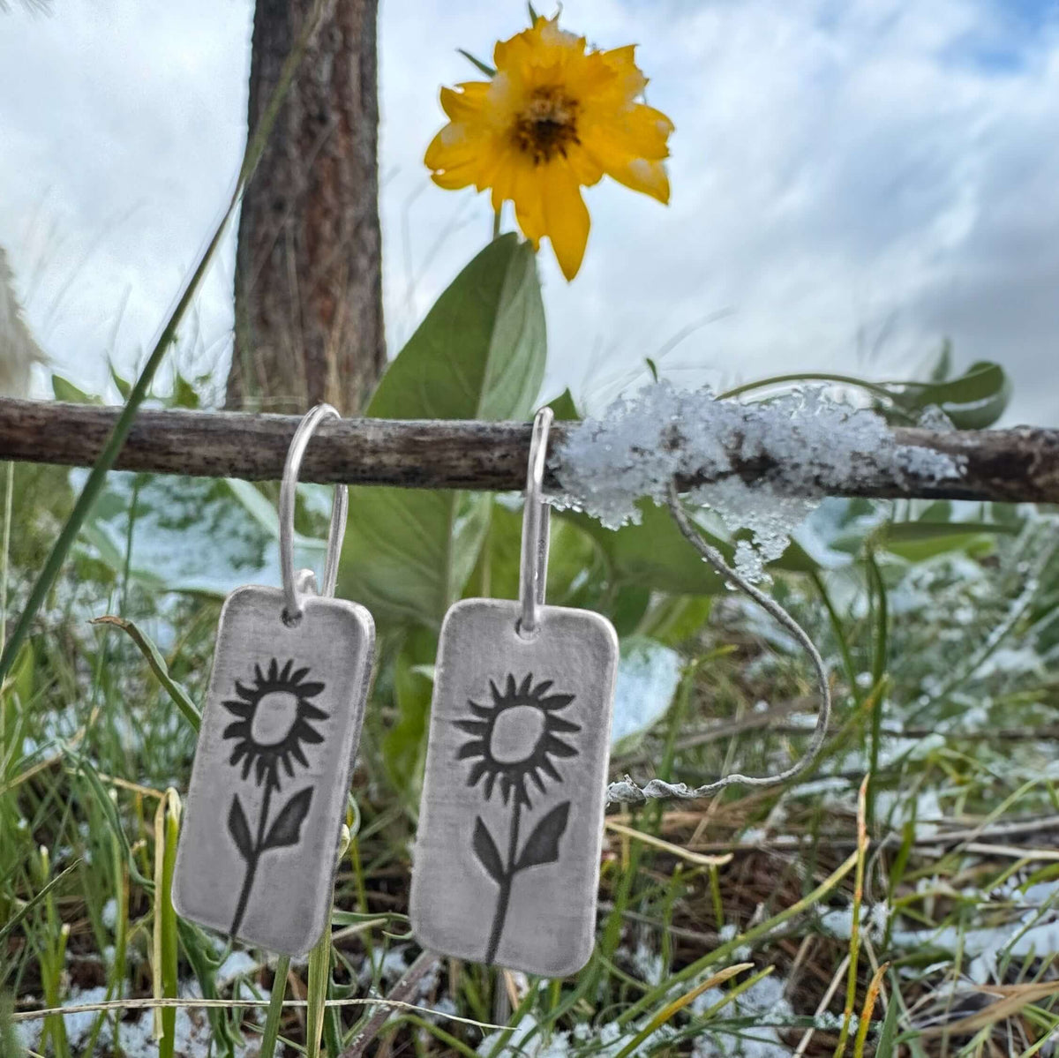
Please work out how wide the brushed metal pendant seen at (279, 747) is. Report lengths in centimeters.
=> 1.1cm
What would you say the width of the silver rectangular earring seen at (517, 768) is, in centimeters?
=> 1.2cm
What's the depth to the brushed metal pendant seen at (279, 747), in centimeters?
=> 10.1cm
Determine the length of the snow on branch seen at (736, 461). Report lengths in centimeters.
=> 3.1cm
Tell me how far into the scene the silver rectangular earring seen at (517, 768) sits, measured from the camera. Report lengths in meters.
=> 0.099m
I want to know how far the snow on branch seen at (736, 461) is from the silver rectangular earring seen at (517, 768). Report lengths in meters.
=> 0.029m
